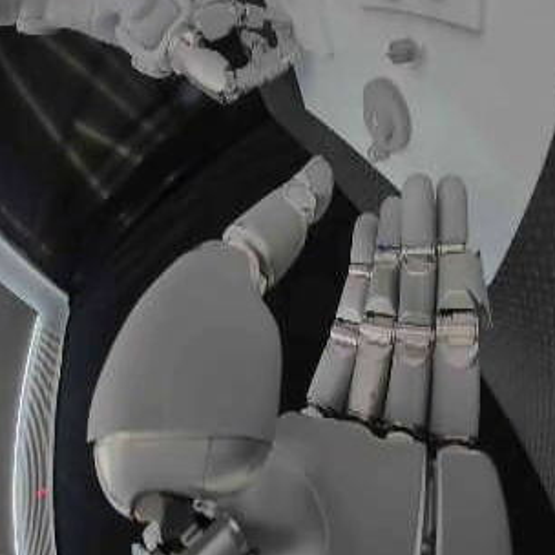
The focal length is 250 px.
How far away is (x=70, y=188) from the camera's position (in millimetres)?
1347

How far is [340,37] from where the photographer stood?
0.199 meters

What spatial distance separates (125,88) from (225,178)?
82.3 centimetres

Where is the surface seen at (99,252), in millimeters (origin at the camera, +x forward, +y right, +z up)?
(1655, -1360, 145)

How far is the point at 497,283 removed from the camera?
0.165 m

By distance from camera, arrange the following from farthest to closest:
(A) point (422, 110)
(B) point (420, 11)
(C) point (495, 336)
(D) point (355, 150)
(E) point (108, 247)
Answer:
(E) point (108, 247), (D) point (355, 150), (C) point (495, 336), (A) point (422, 110), (B) point (420, 11)

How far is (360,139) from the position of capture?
27.9 cm

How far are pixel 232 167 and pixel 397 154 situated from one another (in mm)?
1586

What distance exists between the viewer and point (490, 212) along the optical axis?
139 mm

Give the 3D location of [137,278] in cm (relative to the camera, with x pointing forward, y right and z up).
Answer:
(138.1, -83.5, -0.6)

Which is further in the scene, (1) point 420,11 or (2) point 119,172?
(2) point 119,172

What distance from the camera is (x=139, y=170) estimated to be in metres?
1.543

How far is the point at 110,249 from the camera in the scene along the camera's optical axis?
5.561ft

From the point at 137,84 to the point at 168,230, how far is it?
783 millimetres

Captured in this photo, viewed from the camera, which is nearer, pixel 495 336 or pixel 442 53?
pixel 442 53

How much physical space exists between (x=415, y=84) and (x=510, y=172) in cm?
8.6

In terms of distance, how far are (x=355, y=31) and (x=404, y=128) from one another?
8.5 centimetres

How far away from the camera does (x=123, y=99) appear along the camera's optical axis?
4.158ft

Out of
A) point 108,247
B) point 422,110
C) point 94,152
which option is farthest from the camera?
point 108,247

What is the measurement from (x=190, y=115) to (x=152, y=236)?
0.700 metres

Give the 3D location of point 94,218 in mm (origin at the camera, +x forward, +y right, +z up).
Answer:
(1517, -1315, 331)

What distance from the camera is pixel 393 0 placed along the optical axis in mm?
117

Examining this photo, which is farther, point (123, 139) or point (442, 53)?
point (123, 139)
